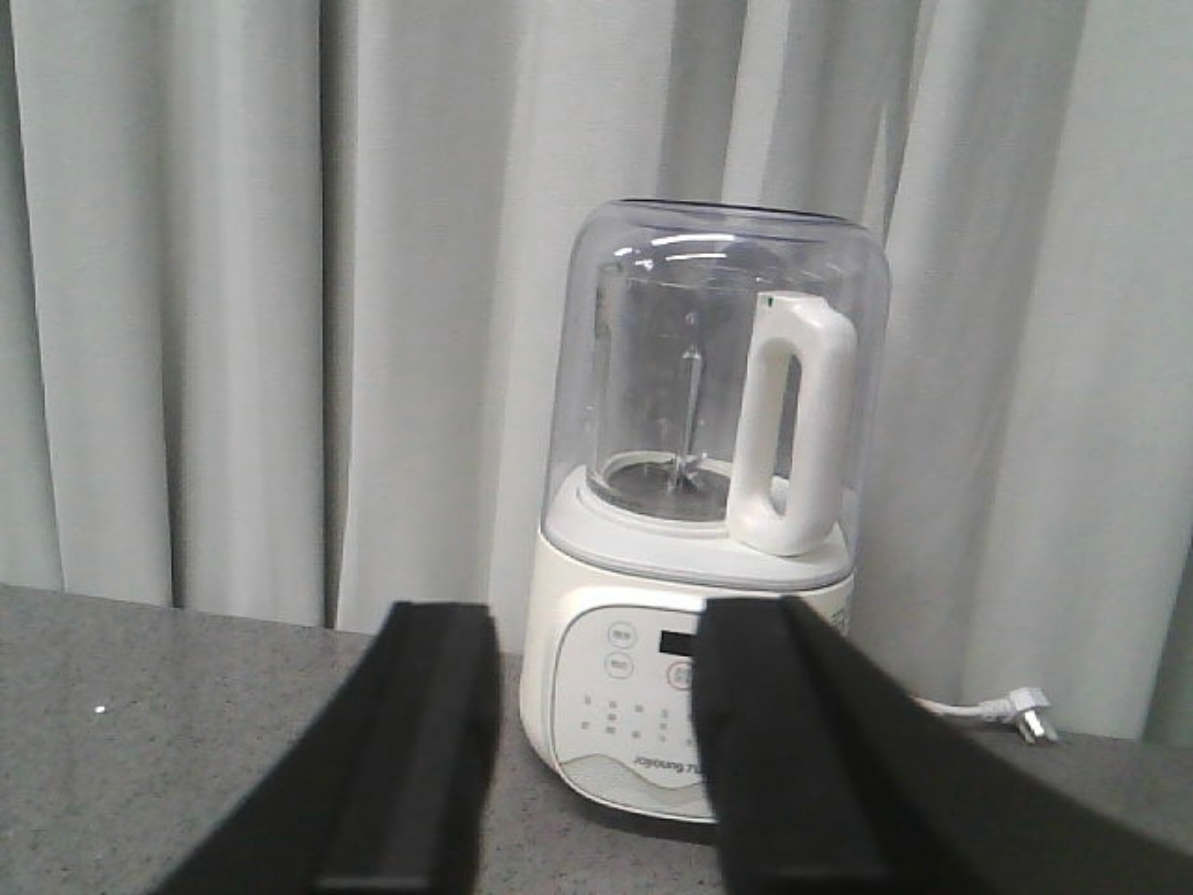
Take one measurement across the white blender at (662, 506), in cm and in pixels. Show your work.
True size: about 20.1 cm
Edge pixels: (546, 492), (855, 530)
Size in pixels = sqrt((855 - 546)^2 + (530 - 492)^2) = 311 px
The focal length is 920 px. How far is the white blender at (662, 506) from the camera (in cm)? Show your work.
Distance from the camera = focal length * true size / size in pixels = 920 * 20.1 / 311 = 59.5 cm
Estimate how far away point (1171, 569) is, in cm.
67.3
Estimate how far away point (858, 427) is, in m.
0.54
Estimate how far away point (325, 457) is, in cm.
75.2
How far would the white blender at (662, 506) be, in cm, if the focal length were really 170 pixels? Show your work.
Distance from the camera = focal length * true size / size in pixels = 170 * 20.1 / 311 = 11.0 cm
